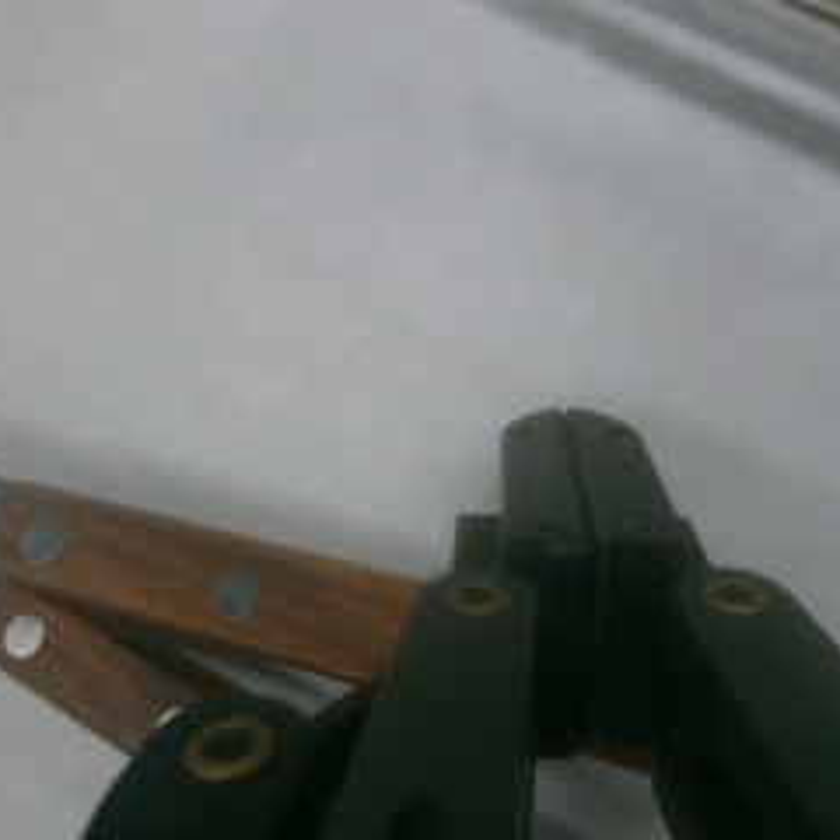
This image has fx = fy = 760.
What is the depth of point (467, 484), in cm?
11.6
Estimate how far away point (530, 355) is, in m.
0.120
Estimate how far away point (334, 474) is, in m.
0.118
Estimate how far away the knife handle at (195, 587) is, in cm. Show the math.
Real size ≈ 1.2 cm
Edges: (183, 636), (210, 531)
Size in pixels = √((210 - 183)² + (636 - 531)²) = 108 px
Distance from the camera = focal length × real size / size in pixels = 760 × 1.2 / 108 = 8.4 cm
